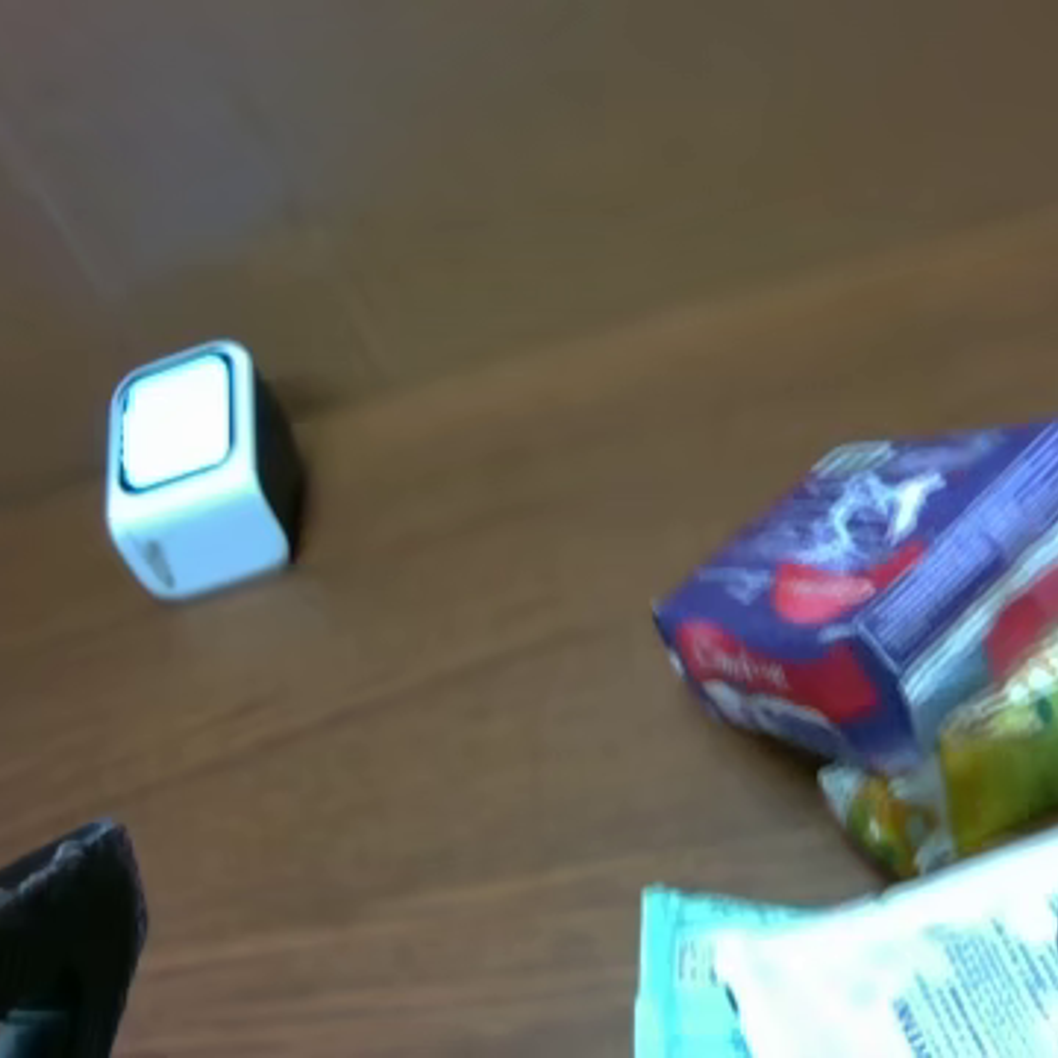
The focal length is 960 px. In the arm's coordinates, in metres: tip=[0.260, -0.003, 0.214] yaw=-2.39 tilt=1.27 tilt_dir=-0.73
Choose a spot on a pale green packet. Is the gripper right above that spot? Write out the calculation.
Pale green packet: at (674, 985)
Spot straight below the gripper: below the image
Offset right in the image ≈ -0.036 m
Offset up in the image ≈ 0.074 m
Image right, in the arm's axes = (cos(yaw), sin(yaw)) = (cos(-2.39), sin(-2.39)) = (-0.731, -0.683)
Image up, in the arm's axes = (-sin(yaw), cos(yaw)) = (0.683, -0.731)
Move = offset right · image right + offset up · image up = -0.036 · (-0.731, -0.683) + 0.074 · (0.683, -0.731) = (0.077, -0.030) m
Target = tip + move = (0.260, -0.003) + (0.077, -0.030) = (0.337, -0.033) m
Length of the move = √(0.077² + (-0.030)²) = 0.083 m
Lined up (within 0.02 m)? 0.083 ≥ 0.02, so no
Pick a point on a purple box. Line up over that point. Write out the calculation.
Purple box: at (883, 592)
Spot straight below the gripper: below the image
Offset right in the image ≈ 0.048 m
Offset up in the image ≈ 0.144 m
Image right, in the arm's axes = (cos(yaw), sin(yaw)) = (cos(-2.39), sin(-2.39)) = (-0.731, -0.683)
Image up, in the arm's axes = (-sin(yaw), cos(yaw)) = (0.683, -0.731)
Move = offset right · image right + offset up · image up = 0.048 · (-0.731, -0.683) + 0.144 · (0.683, -0.731) = (0.063, -0.138) m
Target = tip + move = (0.260, -0.003) + (0.063, -0.138) = (0.323, -0.141) m
Length of the move = √(0.063² + (-0.138)²) = 0.152 m
Lined up before moving (within 0.02 m)? 0.152 ≥ 0.02, so no
